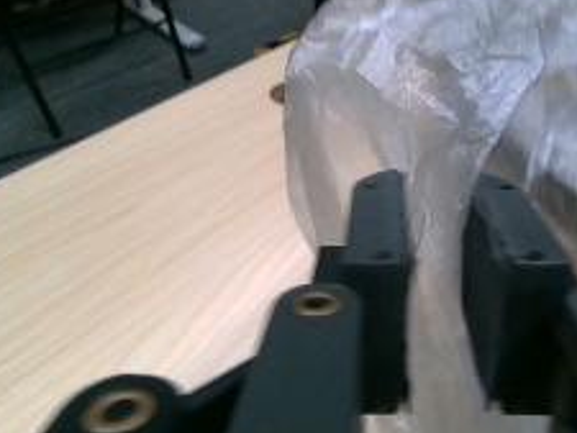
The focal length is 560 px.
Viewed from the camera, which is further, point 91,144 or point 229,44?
point 229,44

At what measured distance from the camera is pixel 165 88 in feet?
5.88

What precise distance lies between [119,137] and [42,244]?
13.8 cm

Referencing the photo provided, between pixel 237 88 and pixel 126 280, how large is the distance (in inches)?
10.41

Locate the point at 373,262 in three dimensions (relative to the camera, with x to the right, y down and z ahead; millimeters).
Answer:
(12, 6, 75)

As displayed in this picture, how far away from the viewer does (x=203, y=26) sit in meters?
2.10

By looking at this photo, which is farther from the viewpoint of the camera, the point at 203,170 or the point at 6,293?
the point at 203,170

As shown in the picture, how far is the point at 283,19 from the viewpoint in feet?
6.96

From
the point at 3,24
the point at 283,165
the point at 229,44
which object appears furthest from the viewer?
the point at 229,44

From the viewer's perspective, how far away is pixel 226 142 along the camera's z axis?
53.9 cm

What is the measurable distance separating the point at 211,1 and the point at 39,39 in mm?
626

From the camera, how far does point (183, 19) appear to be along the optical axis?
214.9 cm

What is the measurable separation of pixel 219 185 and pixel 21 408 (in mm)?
215

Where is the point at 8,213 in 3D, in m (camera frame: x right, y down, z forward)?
(-0.220, -0.003, 0.491)

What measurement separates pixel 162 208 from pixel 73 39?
180.7 cm

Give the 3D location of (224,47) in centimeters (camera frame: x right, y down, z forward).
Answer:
(-21.3, -58.8, 197.2)

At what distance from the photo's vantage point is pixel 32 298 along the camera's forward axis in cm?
42.4

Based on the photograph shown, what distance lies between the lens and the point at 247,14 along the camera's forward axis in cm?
215.5

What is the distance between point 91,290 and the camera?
424 millimetres

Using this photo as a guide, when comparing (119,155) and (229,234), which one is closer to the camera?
(229,234)

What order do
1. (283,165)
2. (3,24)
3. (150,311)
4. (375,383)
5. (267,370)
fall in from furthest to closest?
(3,24) > (283,165) > (150,311) > (375,383) > (267,370)

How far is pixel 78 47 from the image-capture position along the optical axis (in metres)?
2.02

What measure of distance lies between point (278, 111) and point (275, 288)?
0.23m
